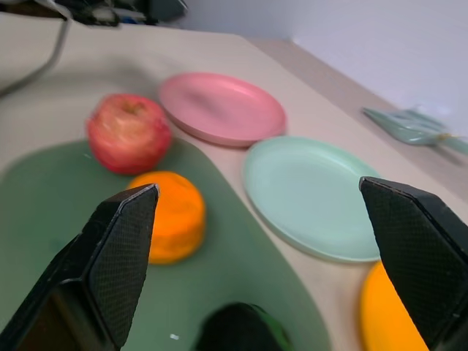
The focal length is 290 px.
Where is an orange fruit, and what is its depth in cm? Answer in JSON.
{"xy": [179, 219], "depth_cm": 21.6}
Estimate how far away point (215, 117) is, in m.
0.434
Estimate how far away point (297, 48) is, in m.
0.848
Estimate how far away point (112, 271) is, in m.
0.066
